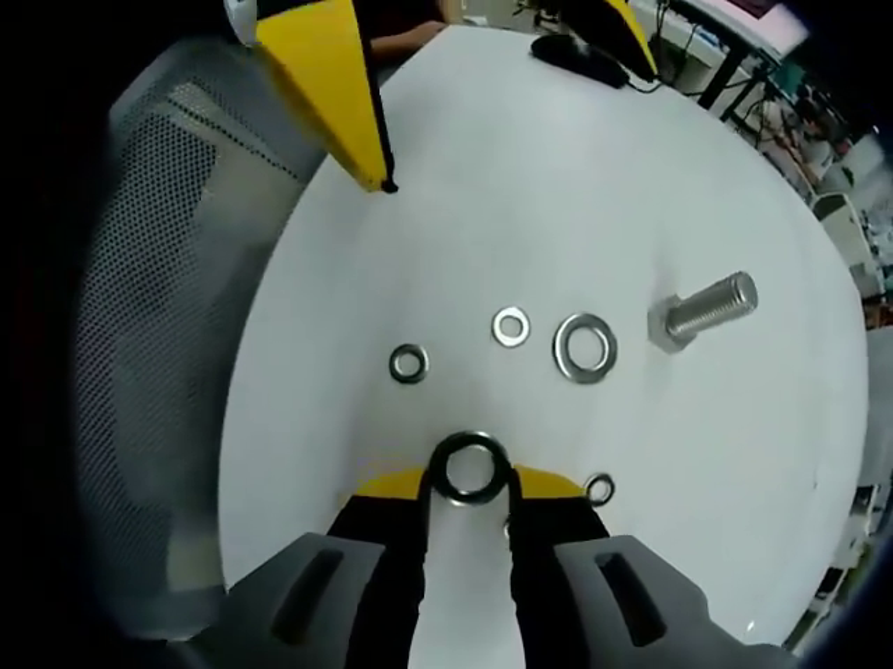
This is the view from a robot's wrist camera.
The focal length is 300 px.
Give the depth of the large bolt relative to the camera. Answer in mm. 123 mm
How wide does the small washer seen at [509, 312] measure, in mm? 18 mm
